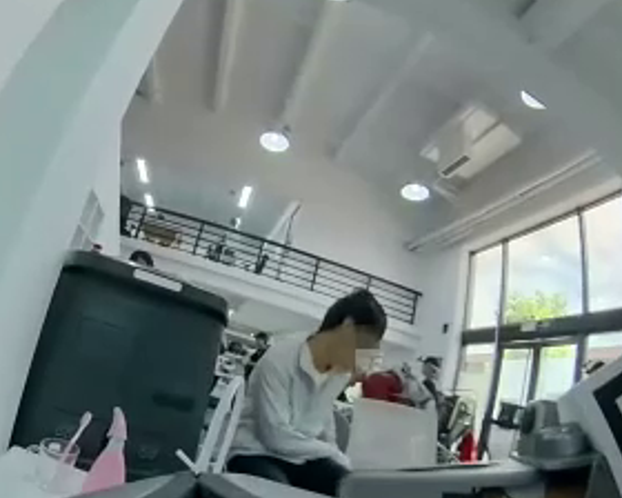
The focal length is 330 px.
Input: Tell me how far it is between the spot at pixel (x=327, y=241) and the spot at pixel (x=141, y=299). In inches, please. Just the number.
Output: 262.2
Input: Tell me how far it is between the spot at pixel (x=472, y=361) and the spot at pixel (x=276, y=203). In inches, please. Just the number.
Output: 198.9
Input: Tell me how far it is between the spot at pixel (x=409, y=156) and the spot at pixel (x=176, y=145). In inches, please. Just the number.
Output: 185.9
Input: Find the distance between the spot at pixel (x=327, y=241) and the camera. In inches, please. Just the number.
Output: 291.7
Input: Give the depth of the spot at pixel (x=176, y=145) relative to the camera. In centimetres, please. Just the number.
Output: 661.9
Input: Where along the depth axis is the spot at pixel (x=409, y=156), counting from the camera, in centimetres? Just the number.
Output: 720.2
